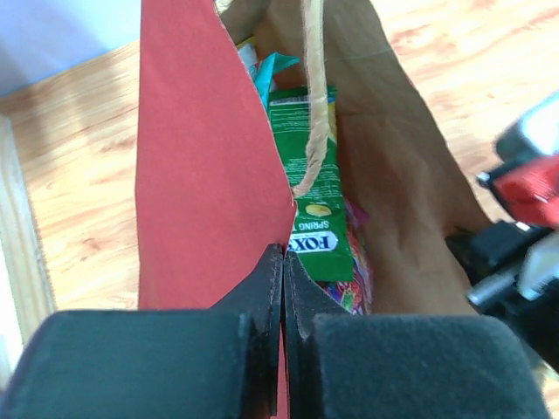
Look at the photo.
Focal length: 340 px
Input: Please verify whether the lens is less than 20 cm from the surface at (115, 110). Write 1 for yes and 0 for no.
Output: 0
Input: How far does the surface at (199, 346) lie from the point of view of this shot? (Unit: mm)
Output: 32 mm
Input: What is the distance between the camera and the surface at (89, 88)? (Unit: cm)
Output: 44.7 cm
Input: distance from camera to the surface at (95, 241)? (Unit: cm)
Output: 41.3 cm
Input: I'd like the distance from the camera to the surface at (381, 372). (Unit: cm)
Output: 3.1 cm
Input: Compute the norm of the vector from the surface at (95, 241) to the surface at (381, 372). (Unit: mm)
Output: 452 mm
